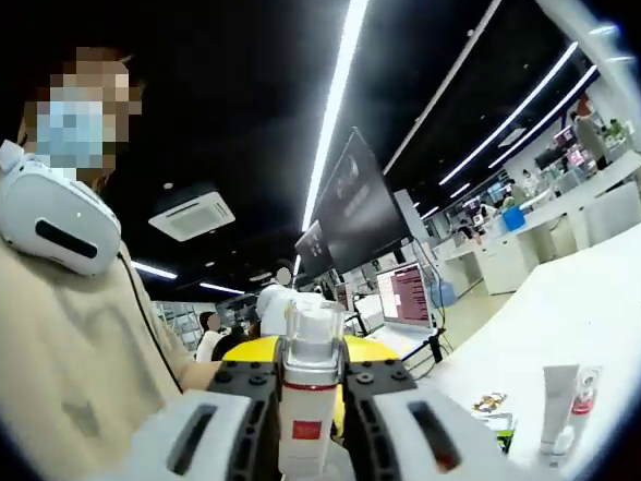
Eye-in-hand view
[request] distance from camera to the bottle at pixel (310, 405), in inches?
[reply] 3.7 in
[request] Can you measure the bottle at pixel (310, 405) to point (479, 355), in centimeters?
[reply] 71.9 cm
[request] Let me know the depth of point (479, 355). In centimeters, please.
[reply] 52.3 cm
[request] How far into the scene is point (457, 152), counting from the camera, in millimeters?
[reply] 3939 mm
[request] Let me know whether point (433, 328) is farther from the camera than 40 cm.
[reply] Yep
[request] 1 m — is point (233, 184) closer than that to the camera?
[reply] Nope
